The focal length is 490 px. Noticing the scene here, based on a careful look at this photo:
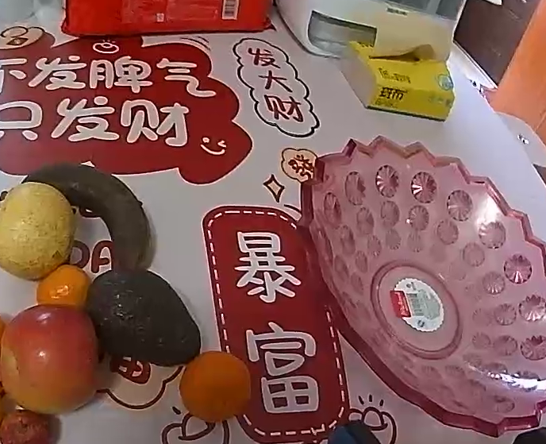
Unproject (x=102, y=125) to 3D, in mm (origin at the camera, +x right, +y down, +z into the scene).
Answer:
(-167, -101, 466)

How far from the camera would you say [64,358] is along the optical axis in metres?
0.248

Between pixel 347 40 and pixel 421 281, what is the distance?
37.7 cm

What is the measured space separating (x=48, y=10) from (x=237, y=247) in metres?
0.490

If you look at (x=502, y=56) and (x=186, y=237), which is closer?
(x=186, y=237)

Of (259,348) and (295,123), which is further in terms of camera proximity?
(295,123)

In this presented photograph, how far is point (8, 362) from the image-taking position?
0.791 ft

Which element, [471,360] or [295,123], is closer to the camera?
[471,360]

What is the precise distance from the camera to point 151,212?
0.405 m

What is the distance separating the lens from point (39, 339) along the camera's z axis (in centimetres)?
24.5

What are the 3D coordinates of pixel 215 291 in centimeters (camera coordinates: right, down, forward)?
(-4.4, 5.3, 37.1)

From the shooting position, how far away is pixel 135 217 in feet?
1.196

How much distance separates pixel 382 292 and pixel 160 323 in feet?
0.680

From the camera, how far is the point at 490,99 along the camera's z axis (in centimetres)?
238.8

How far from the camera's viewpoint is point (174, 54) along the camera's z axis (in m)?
0.592

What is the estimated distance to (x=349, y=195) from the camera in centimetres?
42.5

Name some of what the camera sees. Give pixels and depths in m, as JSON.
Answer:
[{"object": "pink bowl", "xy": [521, 379], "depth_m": 0.353}]

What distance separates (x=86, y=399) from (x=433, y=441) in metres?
0.262
